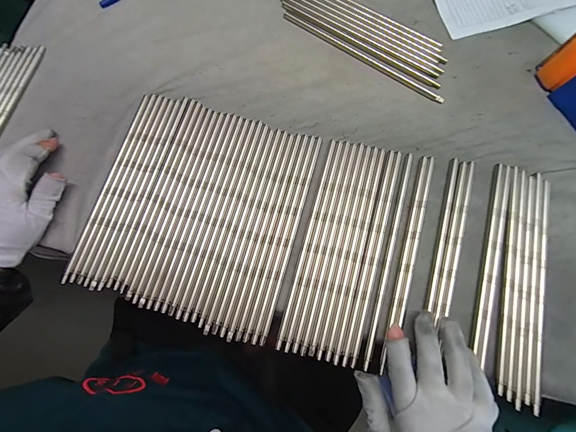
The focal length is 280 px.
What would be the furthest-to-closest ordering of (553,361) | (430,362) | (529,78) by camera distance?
(529,78)
(553,361)
(430,362)

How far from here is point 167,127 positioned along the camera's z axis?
33.2 centimetres

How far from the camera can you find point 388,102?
0.334 metres

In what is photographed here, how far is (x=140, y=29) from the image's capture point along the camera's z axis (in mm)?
372

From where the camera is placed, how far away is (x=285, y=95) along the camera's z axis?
0.338 m

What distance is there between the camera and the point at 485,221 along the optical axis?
0.297m

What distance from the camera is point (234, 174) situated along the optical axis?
12.36 inches

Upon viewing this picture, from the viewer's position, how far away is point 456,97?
335 mm

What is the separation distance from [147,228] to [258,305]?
0.470 feet

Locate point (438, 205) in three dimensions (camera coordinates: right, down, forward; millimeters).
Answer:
(161, -12, 303)

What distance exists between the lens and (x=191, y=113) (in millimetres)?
337

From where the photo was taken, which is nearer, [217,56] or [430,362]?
[430,362]

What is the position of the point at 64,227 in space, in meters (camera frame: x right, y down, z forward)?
(-0.245, 0.013, 0.310)

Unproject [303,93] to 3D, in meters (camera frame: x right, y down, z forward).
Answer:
(0.018, -0.147, 0.339)

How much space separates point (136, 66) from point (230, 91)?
0.419ft

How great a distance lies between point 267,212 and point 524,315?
0.885ft

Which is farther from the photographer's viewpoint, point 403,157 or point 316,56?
point 316,56

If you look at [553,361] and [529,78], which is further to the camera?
[529,78]

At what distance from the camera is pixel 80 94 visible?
1.160 ft

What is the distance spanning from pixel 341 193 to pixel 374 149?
65 millimetres

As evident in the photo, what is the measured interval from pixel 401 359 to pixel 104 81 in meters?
0.456

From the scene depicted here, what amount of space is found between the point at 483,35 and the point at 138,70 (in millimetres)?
437

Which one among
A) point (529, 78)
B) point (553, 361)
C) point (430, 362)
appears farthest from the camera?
point (529, 78)
